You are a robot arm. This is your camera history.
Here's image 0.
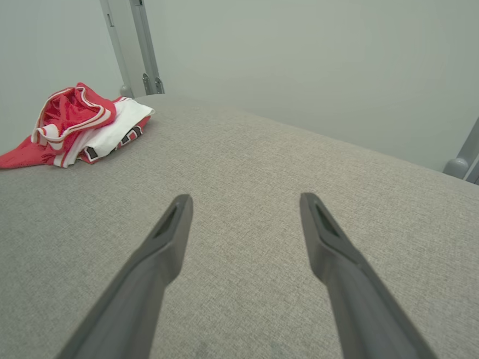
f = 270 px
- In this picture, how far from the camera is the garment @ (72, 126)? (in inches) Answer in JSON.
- {"result_in": 13.9}
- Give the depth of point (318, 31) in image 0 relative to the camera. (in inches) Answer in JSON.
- {"result_in": 24.1}
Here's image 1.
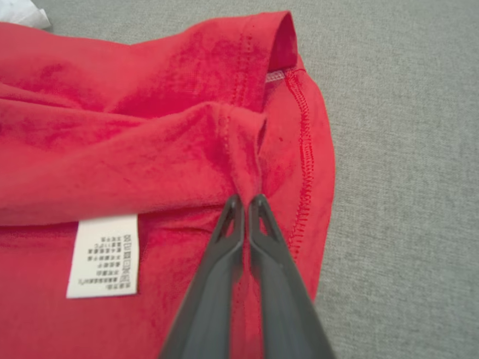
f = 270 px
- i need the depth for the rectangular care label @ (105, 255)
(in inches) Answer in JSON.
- {"result_in": 4.1}
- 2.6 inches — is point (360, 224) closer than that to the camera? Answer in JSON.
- {"result": false}
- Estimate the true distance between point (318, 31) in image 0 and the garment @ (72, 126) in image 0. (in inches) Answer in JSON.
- {"result_in": 21.6}
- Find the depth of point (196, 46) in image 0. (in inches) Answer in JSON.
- {"result_in": 33.2}
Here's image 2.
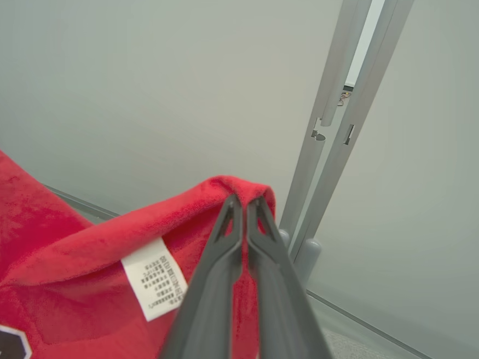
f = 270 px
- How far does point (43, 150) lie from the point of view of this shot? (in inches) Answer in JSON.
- {"result_in": 29.5}
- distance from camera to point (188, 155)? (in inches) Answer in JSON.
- {"result_in": 22.8}
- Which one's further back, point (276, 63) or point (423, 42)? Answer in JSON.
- {"result": "point (276, 63)"}
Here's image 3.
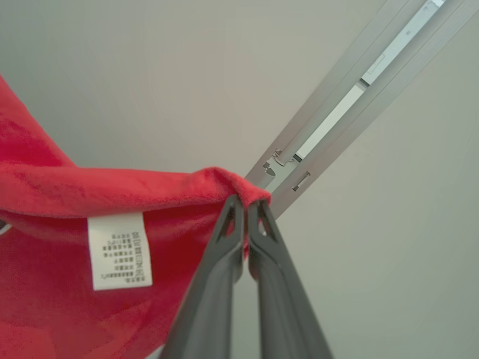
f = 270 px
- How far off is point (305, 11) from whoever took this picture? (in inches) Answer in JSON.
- {"result_in": 13.2}
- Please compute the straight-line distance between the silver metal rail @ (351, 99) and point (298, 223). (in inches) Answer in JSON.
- {"result_in": 7.5}
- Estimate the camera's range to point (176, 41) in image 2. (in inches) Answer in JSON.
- {"result_in": 18.2}
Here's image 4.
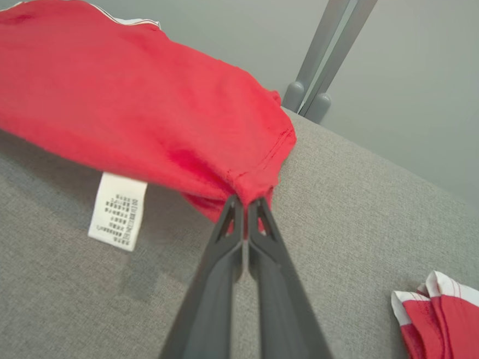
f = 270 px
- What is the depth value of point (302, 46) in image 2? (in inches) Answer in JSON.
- {"result_in": 15.8}
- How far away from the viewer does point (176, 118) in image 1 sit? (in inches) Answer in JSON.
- {"result_in": 4.1}
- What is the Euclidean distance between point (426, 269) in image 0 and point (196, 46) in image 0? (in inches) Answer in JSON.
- {"result_in": 33.2}
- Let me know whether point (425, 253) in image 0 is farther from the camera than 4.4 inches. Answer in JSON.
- {"result": true}
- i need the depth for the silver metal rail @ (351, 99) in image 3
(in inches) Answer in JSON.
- {"result_in": 13.8}
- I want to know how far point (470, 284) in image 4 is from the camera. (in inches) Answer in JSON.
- {"result_in": 10.3}
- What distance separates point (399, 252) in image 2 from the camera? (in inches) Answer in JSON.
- {"result_in": 20.6}
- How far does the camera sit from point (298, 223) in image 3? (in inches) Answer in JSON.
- {"result_in": 16.3}
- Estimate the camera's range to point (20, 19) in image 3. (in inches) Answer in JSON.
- {"result_in": 16.8}
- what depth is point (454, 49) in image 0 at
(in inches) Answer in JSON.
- {"result_in": 19.2}
